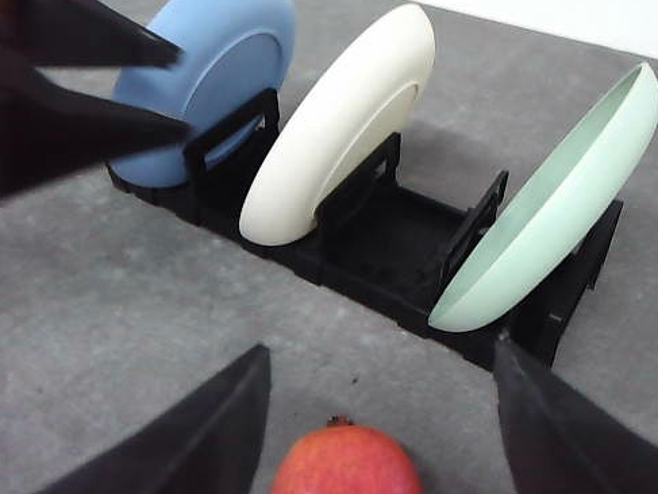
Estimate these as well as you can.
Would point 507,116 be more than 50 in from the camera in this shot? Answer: no
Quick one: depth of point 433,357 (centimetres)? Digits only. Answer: 41.4
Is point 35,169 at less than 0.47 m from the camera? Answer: yes
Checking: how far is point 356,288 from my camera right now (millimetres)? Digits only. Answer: 442
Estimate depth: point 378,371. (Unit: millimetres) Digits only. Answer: 409
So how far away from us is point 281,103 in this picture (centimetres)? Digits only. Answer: 64.0
